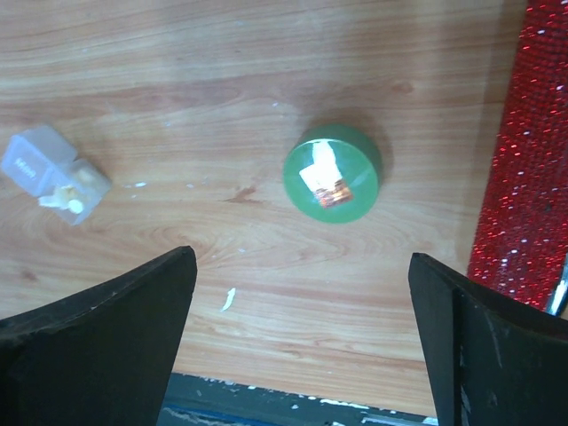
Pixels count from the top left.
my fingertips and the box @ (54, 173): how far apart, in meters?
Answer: 0.182
